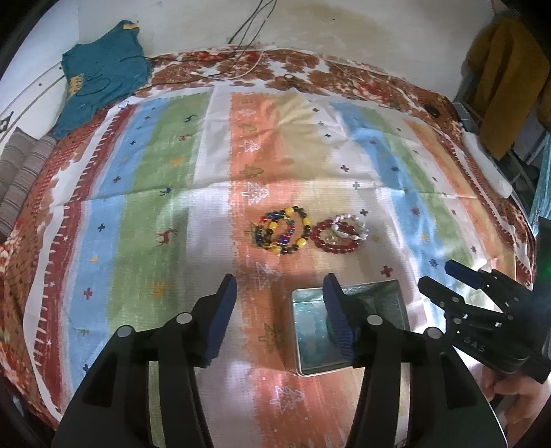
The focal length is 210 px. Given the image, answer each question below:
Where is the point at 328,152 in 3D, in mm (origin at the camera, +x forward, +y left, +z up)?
(425, -104, 160)

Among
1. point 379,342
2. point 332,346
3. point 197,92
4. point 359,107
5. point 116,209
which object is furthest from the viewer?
point 359,107

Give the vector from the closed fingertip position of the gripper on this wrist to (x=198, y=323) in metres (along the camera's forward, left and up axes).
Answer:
(-0.053, 0.033, -0.005)

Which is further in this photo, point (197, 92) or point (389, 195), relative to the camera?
point (197, 92)

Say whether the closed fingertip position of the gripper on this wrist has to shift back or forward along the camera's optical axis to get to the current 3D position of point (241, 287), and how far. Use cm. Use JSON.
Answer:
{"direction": "forward", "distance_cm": 12.3}

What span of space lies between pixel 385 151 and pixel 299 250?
1.250 feet

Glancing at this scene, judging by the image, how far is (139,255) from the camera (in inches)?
9.87

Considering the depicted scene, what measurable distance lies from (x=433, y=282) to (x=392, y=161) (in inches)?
15.50

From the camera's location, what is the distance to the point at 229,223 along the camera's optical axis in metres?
0.302

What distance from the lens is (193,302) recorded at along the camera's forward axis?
0.231 meters

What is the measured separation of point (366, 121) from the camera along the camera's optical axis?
55.5 cm

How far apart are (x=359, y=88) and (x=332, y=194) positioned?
2.110ft

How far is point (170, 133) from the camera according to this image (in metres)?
0.391

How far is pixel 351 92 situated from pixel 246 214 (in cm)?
69.6

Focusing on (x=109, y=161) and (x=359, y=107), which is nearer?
(x=109, y=161)

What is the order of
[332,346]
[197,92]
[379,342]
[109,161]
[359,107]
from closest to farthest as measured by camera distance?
[379,342], [332,346], [109,161], [197,92], [359,107]

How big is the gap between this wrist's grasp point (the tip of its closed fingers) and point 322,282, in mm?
168

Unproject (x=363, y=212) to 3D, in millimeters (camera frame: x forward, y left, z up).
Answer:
(359, -151, 27)

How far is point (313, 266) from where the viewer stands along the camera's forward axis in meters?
0.293

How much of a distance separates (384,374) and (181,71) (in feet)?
2.905

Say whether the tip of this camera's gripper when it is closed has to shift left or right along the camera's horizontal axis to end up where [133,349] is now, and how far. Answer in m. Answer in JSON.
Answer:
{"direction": "left", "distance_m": 0.054}

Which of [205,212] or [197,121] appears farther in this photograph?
[197,121]

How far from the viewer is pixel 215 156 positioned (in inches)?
14.60

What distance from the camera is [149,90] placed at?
0.504 metres

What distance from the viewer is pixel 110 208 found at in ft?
0.908

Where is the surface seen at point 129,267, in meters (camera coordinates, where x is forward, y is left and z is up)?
(0.238, 0.209, -0.057)

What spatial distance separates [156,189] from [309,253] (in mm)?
262
